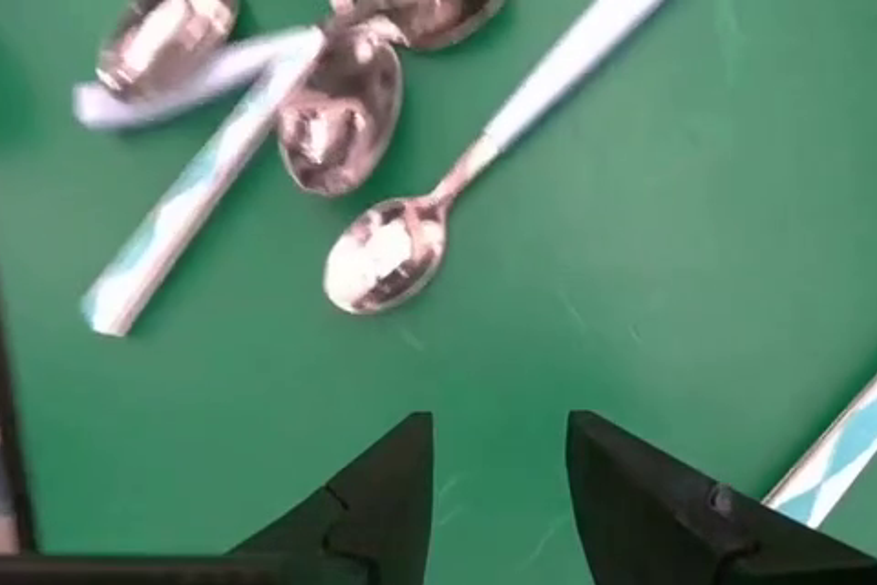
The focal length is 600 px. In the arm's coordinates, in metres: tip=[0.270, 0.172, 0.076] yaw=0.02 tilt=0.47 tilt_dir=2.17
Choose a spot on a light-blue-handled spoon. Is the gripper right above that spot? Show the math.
Light-blue-handled spoon: at (475, 165)
Spot straight below the gripper: (541, 399)
Offset right in the picture ~ -0.021 m
Offset up in the picture ~ 0.072 m
Picture right, in the arm's axes = (cos(yaw), sin(yaw)) = (cos(0.02), sin(0.02)) = (1.000, 0.020)
Picture up, in the arm's axes = (-sin(yaw), cos(yaw)) = (-0.020, 1.000)
Move = offset right * picture right + offset up * picture up = -0.021 * (1.000, 0.020) + 0.072 * (-0.020, 1.000) = (-0.022, 0.072) m
Target = tip + move = (0.270, 0.172) + (-0.022, 0.072) = (0.248, 0.244) m
Distance to move = sqrt((-0.022)**2 + 0.072**2) = 0.075 m
Lined up (within 0.02 m)? 0.075 >= 0.02, so no
